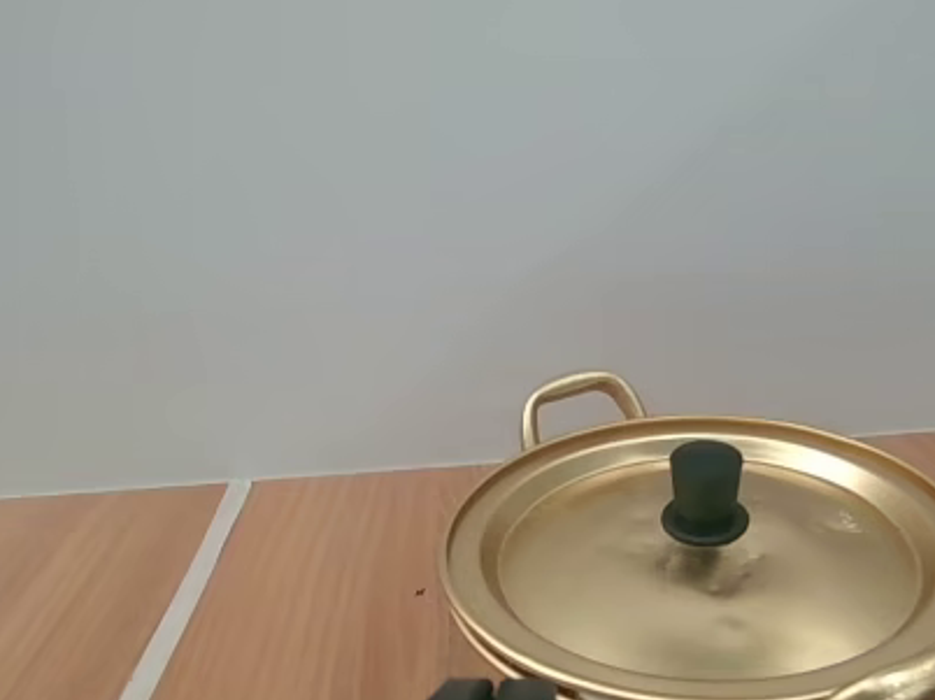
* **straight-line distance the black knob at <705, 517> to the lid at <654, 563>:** 0.02 metres
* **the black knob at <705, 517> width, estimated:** 0.02 metres
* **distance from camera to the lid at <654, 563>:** 0.28 metres
